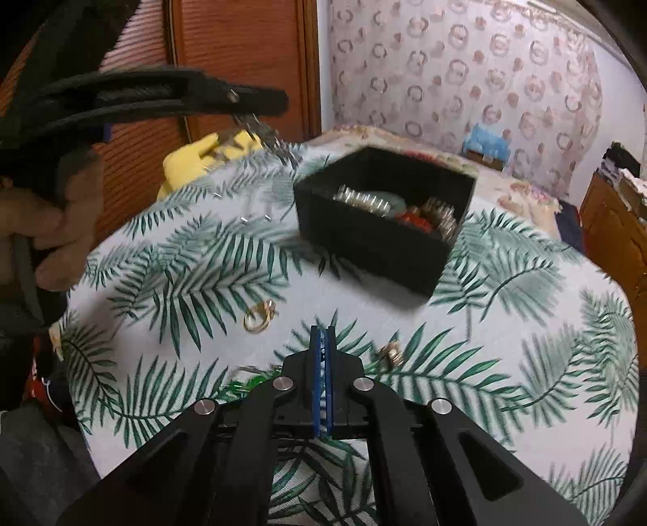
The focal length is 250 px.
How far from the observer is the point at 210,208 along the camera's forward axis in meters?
0.285

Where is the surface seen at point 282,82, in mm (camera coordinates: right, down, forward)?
(-193, -931, 949)

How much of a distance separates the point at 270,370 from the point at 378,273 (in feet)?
0.356

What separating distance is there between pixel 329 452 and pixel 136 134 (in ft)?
3.133

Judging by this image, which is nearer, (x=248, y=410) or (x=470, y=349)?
(x=248, y=410)

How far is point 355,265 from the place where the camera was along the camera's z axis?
20.4 centimetres

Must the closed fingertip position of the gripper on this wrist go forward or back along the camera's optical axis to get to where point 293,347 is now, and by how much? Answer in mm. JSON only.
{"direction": "forward", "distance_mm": 28}

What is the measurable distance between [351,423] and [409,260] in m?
0.123

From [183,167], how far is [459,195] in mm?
617

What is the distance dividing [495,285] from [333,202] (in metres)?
0.157

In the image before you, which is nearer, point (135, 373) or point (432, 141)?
point (135, 373)

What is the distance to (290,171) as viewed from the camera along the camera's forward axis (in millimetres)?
338

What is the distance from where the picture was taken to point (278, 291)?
19.0 cm

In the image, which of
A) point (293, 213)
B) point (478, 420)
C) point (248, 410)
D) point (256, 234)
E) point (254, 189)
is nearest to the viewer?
point (248, 410)

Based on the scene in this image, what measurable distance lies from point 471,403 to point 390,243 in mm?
120

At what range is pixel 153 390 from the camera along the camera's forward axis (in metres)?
0.131

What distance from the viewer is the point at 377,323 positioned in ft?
0.544

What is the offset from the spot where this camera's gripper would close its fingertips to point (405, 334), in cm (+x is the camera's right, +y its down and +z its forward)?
(5.5, 0.5, 2.9)

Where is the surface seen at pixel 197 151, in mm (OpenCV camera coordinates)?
(-350, -340, 577)

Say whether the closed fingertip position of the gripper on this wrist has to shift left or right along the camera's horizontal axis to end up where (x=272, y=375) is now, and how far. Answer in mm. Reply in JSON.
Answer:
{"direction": "left", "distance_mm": 32}

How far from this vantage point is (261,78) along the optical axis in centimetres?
83.7

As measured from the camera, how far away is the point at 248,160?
1.270 ft

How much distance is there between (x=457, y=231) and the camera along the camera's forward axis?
0.461ft

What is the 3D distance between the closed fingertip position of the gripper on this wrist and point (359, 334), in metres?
0.040

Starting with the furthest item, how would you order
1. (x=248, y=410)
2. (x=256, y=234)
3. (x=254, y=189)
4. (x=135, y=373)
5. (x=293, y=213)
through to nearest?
1. (x=254, y=189)
2. (x=293, y=213)
3. (x=256, y=234)
4. (x=135, y=373)
5. (x=248, y=410)

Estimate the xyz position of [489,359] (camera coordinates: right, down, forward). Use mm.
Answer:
(117, 60, 137)

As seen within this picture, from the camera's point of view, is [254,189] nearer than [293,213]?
No
